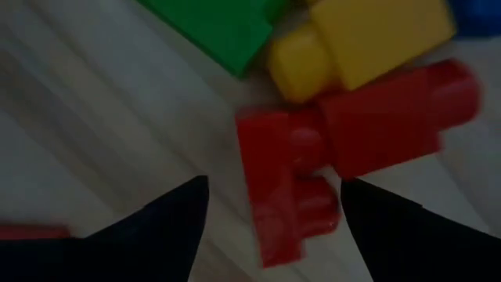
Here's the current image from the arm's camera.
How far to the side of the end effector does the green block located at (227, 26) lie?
Left by 0.7 inches.

